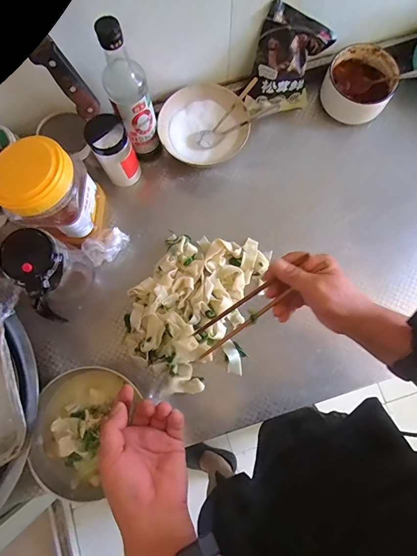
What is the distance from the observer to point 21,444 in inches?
16.54

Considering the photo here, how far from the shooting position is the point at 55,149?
1.538 feet

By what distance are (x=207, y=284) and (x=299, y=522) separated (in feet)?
1.107

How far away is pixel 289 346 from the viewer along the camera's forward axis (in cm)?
57.3

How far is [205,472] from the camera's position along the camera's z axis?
3.607ft

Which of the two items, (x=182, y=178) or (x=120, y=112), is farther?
(x=182, y=178)

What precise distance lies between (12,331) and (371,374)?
546mm

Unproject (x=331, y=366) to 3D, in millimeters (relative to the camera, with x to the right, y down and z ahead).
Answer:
(204, 147, 556)

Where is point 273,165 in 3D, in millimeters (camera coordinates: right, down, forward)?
(132, -226, 672)

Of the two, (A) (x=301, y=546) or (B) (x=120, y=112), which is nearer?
(A) (x=301, y=546)

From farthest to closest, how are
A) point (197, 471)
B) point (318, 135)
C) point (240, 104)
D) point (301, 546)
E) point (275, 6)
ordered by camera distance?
1. point (197, 471)
2. point (318, 135)
3. point (240, 104)
4. point (275, 6)
5. point (301, 546)

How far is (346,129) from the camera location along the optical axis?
2.199 feet

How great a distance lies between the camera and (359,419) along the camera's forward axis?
411mm

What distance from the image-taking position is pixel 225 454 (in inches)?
45.90

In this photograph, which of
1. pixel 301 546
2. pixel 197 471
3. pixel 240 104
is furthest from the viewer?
pixel 197 471

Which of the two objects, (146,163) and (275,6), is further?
(146,163)

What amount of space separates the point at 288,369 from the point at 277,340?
0.051 meters

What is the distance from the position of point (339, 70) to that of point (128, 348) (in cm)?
65.3

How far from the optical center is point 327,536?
346mm

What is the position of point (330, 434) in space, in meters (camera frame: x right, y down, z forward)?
(0.148, 0.190, 0.405)

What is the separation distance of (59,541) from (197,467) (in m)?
0.541

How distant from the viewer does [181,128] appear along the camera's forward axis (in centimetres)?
61.2

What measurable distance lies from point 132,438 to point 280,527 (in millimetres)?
180
